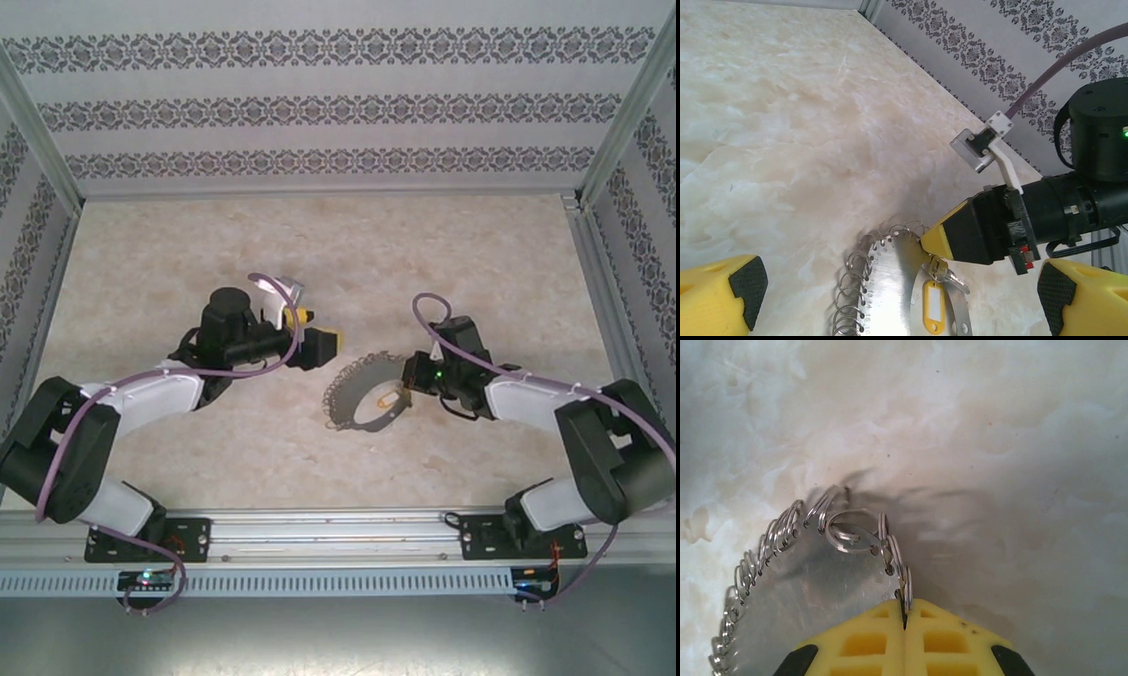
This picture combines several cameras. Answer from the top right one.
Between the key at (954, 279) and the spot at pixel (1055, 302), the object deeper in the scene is the key at (954, 279).
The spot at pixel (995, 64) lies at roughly sixty-three centimetres from the camera.
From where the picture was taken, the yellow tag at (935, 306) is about twenty-seven centimetres away.
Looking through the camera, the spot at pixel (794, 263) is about twenty-three centimetres away.
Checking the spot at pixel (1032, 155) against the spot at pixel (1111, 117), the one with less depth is the spot at pixel (1111, 117).
